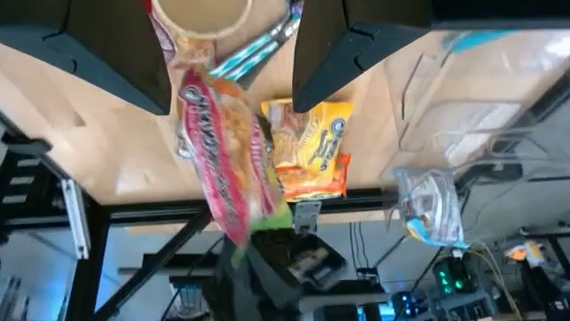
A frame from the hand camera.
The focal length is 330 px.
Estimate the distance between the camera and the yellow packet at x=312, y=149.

44.7 cm

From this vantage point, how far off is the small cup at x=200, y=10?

19.9 cm

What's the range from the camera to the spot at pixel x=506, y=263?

398.9 cm

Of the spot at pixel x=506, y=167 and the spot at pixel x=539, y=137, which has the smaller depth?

The spot at pixel x=539, y=137

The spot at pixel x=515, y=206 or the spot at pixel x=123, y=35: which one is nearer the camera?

The spot at pixel x=123, y=35

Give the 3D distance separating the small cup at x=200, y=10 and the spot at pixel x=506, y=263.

478.6 cm

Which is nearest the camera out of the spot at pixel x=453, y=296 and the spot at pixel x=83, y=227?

The spot at pixel x=83, y=227

